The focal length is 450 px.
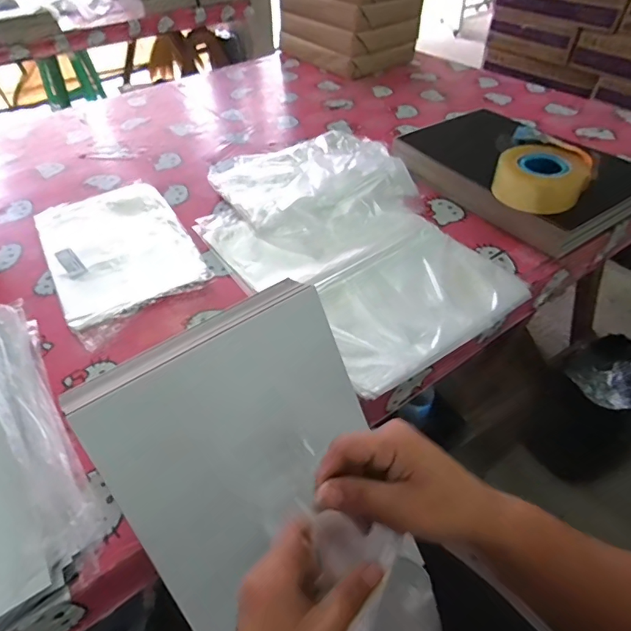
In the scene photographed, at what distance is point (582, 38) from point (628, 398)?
4.592 ft

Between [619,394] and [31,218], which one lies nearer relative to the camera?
[31,218]

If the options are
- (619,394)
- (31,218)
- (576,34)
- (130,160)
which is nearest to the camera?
(31,218)

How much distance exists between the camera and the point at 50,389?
0.555 m

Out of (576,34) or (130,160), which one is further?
(576,34)

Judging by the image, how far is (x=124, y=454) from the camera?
0.400m

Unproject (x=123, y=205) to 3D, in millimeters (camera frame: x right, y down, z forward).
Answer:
(-358, -206, 820)

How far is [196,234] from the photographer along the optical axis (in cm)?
78.0

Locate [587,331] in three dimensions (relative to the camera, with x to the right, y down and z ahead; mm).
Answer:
(838, 47, 1434)

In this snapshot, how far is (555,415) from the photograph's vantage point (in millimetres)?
1413

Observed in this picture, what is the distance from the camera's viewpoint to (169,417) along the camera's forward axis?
0.425 m

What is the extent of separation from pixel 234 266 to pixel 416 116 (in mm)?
694

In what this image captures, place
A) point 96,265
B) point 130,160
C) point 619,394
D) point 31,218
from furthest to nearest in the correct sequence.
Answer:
point 619,394
point 130,160
point 31,218
point 96,265

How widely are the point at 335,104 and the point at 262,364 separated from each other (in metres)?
0.961

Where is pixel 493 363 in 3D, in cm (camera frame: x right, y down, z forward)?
(55.7, 14.9, 144.2)

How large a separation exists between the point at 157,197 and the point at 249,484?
1.958ft

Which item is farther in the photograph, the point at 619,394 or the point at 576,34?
the point at 576,34

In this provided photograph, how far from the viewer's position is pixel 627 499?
1.351 meters

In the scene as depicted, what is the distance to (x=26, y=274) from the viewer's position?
713 millimetres

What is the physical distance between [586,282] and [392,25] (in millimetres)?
914

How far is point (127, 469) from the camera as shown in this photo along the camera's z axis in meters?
0.400

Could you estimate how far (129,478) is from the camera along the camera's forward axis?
1.313ft

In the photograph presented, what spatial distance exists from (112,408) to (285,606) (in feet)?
0.764
